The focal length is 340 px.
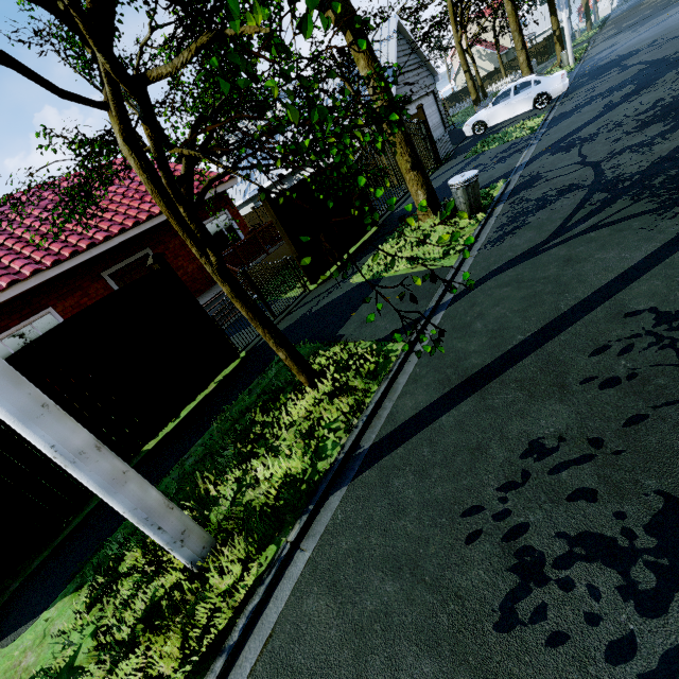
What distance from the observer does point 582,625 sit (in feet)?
6.02

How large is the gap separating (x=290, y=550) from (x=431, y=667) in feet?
4.88

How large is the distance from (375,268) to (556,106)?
13554 mm

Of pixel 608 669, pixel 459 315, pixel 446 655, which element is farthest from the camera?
pixel 459 315

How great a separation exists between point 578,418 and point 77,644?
16.9ft

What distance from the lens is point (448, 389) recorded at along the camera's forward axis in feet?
12.5

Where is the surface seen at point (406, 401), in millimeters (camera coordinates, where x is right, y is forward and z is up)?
(794, 4000, -731)

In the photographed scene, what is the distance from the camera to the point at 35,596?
169 inches

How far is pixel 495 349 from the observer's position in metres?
3.95

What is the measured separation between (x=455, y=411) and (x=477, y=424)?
31 cm

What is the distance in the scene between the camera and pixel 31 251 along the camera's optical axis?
9.46 meters

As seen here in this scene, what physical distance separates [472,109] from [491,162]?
2492 cm

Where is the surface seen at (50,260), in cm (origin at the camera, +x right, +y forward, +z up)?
(-775, 910, 212)

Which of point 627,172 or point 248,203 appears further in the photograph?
point 248,203

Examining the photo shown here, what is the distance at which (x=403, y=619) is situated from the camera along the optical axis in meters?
2.26

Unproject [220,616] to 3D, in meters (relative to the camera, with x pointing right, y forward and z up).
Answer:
(-1.01, 2.88, -2.36)

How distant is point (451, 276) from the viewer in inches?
237

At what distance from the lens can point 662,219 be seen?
4.42 metres

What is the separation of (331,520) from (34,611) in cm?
400

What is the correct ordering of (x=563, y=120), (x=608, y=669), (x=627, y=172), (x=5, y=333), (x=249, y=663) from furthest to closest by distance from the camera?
1. (x=563, y=120)
2. (x=5, y=333)
3. (x=627, y=172)
4. (x=249, y=663)
5. (x=608, y=669)

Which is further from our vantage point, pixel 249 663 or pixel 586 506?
pixel 249 663

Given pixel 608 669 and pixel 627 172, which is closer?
pixel 608 669

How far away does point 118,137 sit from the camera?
3430 millimetres
